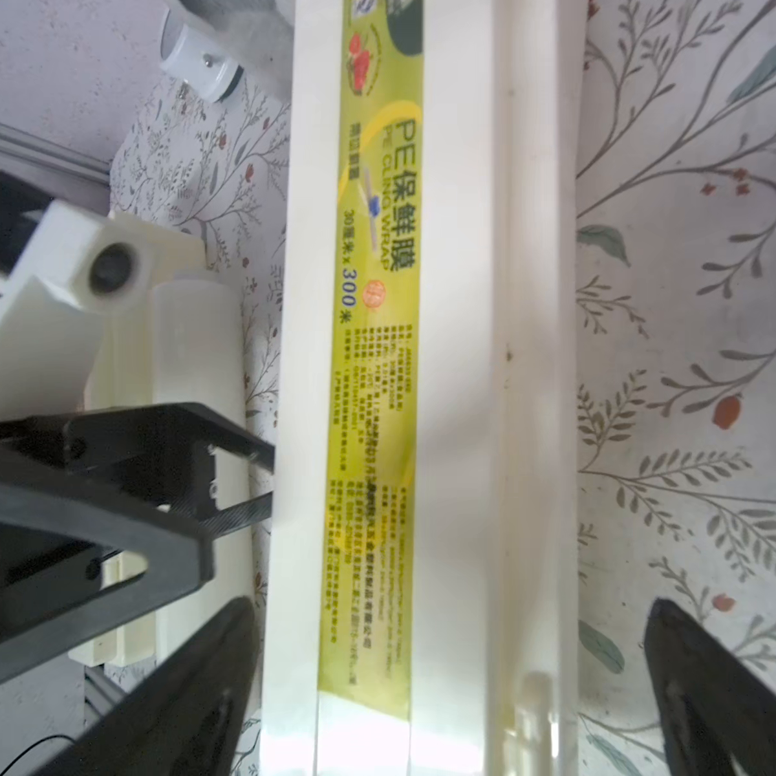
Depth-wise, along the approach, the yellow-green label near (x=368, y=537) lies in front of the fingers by 3.9 centimeters.
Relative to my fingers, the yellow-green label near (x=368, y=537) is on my left.
